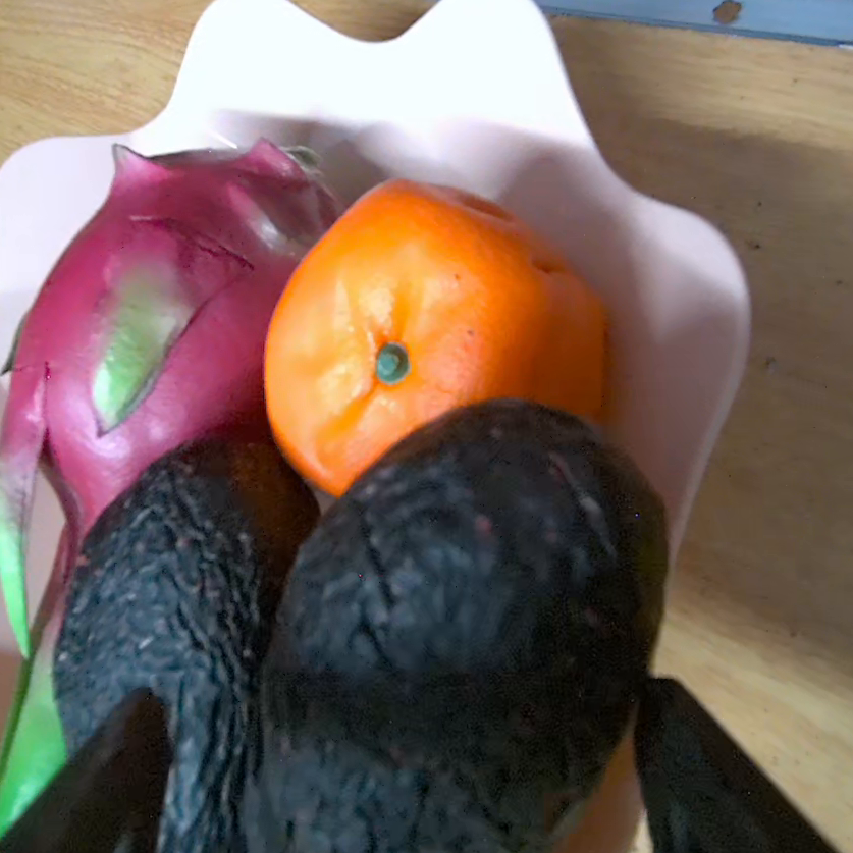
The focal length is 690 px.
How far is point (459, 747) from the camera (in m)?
0.082
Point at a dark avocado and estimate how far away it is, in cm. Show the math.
Location: (471, 609)
Edge pixels: (272, 639), (622, 732)
Span in pixels = √((622 − 272)² + (732 − 639)²) = 362 px
Real span ≈ 4.8 cm
Depth = focal length × real span / span in pixels = 690 × 4.8 / 362 = 9.1 cm
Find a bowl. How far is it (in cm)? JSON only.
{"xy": [450, 104], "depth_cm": 19.7}
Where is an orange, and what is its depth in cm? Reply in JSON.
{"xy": [437, 313], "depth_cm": 12.3}
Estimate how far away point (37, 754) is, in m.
0.136
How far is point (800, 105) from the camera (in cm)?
21.0
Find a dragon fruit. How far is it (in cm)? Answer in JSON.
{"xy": [139, 347], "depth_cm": 15.3}
